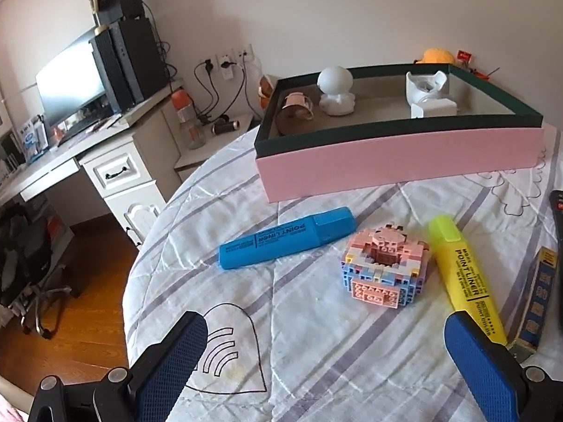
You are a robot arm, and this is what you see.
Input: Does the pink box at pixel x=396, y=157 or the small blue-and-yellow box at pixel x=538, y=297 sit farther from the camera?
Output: the pink box
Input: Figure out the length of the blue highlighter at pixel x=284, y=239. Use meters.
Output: 0.102 meters
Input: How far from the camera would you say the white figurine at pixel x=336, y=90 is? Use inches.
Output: 13.7 inches
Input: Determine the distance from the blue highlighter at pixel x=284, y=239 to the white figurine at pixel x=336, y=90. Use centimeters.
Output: 24.7 centimeters
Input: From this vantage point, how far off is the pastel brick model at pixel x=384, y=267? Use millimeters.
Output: 156 millimeters
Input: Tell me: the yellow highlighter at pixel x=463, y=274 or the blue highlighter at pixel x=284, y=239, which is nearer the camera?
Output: the yellow highlighter
